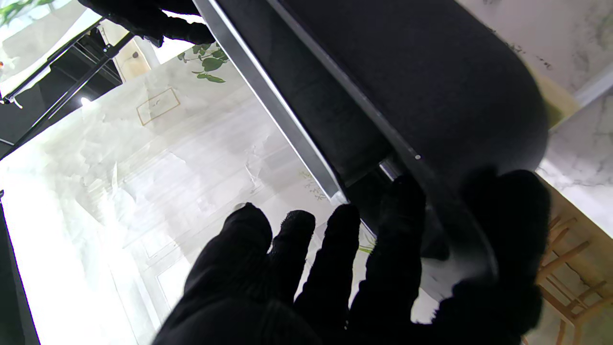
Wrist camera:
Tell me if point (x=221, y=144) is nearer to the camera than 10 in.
Nope
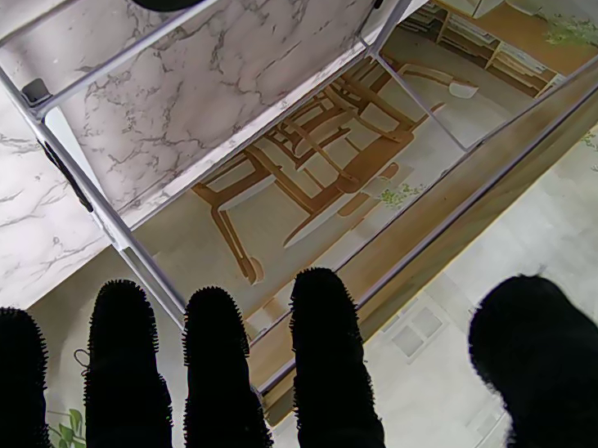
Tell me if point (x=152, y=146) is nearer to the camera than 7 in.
Nope
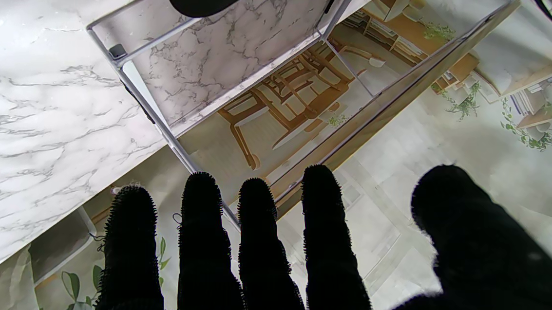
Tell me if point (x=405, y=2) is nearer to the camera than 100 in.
Yep
